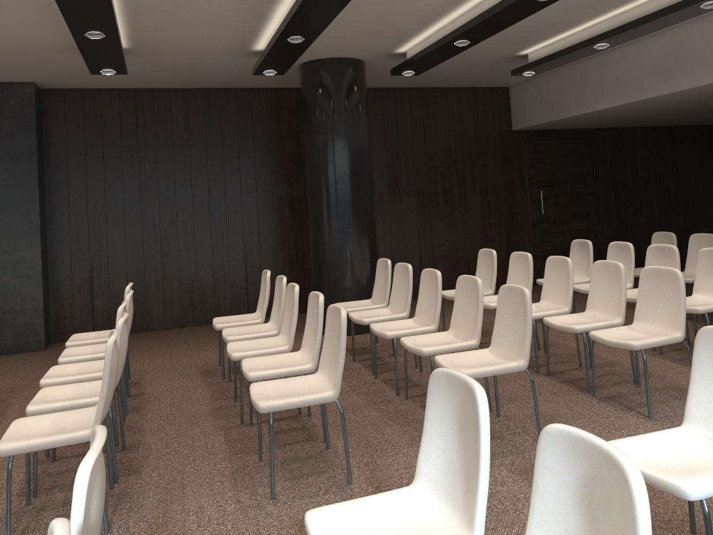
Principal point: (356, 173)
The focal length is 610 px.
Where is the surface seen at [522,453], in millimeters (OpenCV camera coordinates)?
(951, 1603, 3495)

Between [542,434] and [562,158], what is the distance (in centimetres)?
888

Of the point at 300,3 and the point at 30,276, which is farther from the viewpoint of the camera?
the point at 30,276

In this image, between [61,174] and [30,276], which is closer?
[30,276]

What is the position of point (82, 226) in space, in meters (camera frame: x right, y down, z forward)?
(-3.44, 0.66, 7.67)

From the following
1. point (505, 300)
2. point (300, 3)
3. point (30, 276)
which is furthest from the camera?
point (30, 276)

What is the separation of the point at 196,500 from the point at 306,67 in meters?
4.91

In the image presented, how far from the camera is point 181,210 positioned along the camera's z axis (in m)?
8.04

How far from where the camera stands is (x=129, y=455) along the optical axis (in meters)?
3.83

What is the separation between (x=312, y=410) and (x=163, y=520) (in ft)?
5.20

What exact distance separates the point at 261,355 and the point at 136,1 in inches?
112

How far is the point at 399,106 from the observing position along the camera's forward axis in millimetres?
9096

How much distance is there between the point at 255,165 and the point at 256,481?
541cm

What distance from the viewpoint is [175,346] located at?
6.87 meters

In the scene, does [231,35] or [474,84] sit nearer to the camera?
[231,35]

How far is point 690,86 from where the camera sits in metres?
6.43

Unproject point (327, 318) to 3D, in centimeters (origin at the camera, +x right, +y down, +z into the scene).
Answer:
(-17, 88, 369)

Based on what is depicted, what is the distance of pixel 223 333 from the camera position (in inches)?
202

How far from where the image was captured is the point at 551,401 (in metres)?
4.31

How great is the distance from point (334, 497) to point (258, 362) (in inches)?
46.9

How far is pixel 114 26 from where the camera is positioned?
15.0 ft

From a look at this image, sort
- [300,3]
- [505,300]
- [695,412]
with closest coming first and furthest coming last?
[695,412] → [505,300] → [300,3]

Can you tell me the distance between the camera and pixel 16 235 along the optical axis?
708cm
